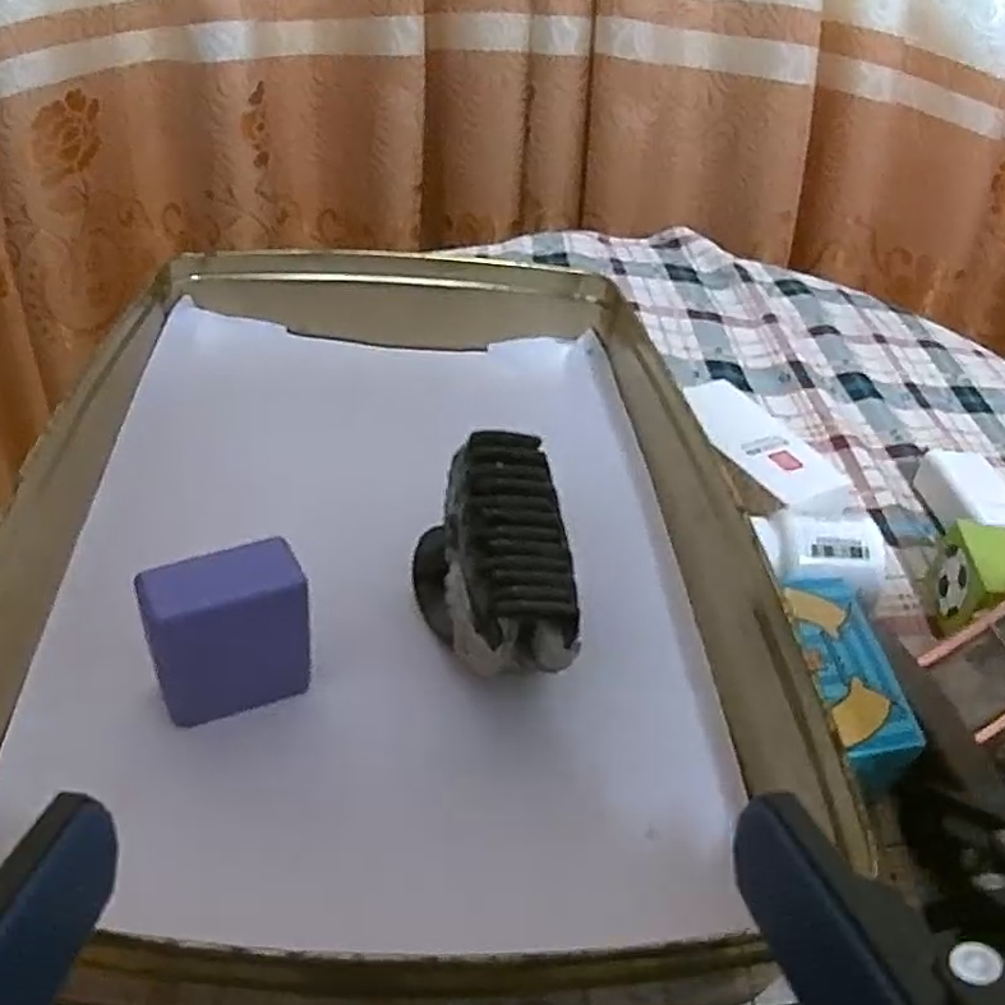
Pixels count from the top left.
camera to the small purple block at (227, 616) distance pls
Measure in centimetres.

It's about 17.5cm away.

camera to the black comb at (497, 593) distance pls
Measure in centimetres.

It's about 18.0cm away.

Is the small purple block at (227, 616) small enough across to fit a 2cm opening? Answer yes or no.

no

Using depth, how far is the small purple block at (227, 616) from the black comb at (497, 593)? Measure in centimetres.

It's about 6.2cm.

